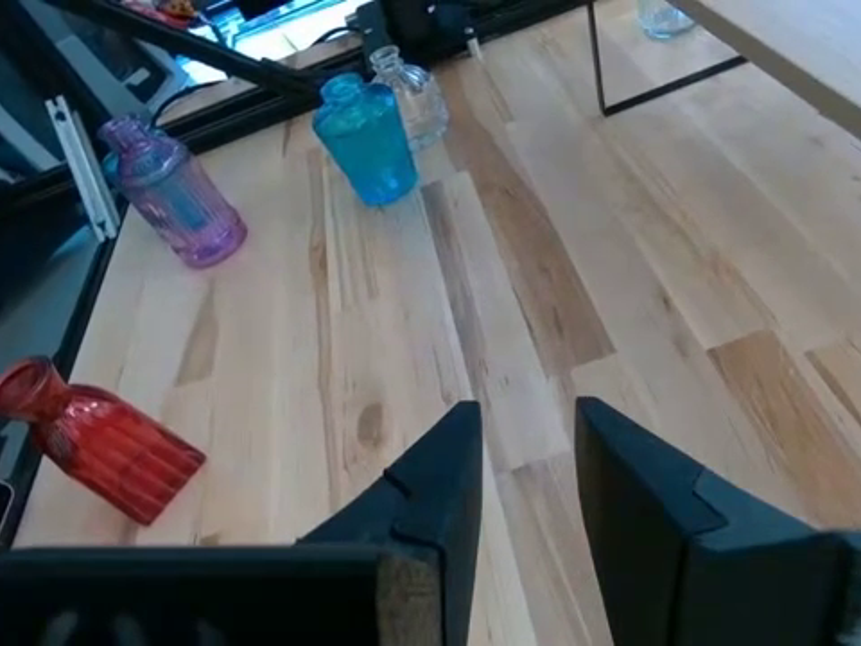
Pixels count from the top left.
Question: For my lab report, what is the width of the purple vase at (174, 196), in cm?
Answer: Approximately 6.3 centimetres.

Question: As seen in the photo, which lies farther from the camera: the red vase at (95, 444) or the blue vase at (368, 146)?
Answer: The blue vase sits farther back.

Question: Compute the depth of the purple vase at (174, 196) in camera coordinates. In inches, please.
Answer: Its depth is about 18.7 inches.

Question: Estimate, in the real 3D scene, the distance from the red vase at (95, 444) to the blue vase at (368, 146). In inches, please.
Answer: Best guess: 11.0 inches.

